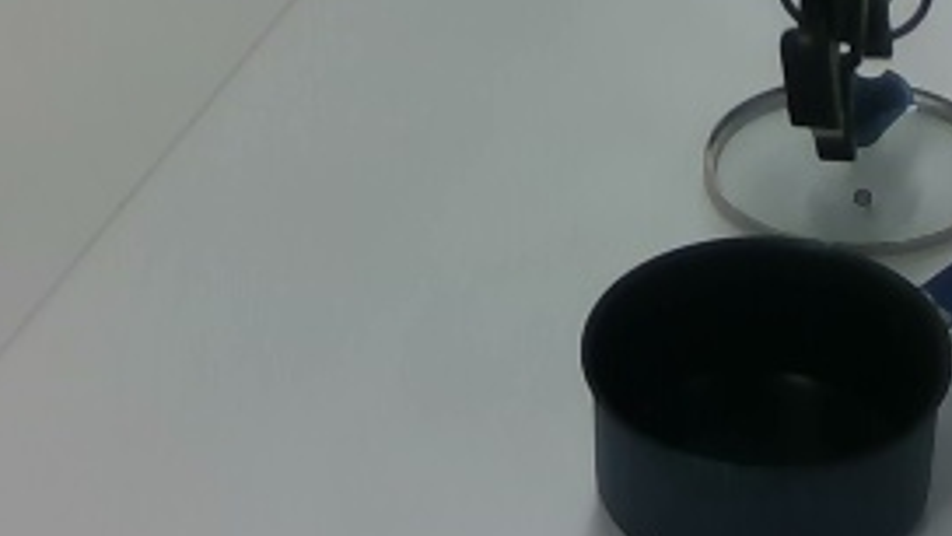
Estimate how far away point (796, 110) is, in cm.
113.1
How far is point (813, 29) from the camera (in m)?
1.109
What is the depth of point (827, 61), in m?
1.102
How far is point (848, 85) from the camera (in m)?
1.143
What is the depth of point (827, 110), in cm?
112.3
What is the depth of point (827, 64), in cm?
110.3
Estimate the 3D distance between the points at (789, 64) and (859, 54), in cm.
4.9
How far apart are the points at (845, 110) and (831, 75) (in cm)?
4.0
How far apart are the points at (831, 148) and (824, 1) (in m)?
0.091
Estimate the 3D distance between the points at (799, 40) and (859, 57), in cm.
5.1
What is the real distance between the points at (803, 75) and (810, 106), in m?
0.027
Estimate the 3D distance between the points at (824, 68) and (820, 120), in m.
0.036
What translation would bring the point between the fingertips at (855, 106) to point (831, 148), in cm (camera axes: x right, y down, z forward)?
-2.2, 2.5, -4.5
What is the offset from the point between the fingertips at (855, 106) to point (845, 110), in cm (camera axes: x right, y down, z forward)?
-1.8, 0.5, -6.8
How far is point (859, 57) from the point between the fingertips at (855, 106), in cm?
7.6
